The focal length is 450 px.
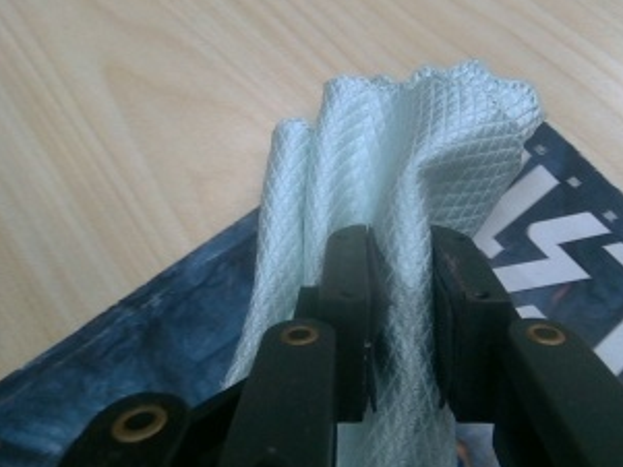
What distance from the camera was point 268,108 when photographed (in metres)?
0.150

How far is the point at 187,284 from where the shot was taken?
120 mm

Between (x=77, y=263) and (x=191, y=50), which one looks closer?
(x=77, y=263)

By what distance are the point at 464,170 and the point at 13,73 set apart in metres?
0.158

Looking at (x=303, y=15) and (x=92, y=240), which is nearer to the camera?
(x=92, y=240)

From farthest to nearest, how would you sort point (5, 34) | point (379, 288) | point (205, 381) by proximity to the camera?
point (5, 34) > point (205, 381) > point (379, 288)

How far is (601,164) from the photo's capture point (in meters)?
0.133

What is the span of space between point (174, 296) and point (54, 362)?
0.105 ft

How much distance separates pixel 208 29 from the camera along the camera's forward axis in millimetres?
166

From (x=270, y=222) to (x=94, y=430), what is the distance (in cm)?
5.4

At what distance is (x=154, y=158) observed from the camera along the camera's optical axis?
0.146 m

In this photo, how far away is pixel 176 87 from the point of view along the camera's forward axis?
0.513 feet

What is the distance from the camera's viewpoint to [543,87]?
14.6 centimetres

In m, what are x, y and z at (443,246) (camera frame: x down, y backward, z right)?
(0.003, -0.084, 0.026)

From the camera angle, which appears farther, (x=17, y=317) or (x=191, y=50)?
(x=191, y=50)

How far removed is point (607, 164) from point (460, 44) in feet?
0.213

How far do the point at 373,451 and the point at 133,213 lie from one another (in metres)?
0.099

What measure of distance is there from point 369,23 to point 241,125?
6.2 cm

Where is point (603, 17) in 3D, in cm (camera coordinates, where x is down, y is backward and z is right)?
(-8.0, -15.6, 10.8)

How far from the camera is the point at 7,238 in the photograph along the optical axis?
139 millimetres

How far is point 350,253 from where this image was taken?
0.084 m

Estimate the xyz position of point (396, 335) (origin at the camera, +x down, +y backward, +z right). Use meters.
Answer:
(0.018, -0.080, 0.015)

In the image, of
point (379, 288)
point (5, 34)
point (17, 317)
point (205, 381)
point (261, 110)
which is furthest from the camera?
point (5, 34)
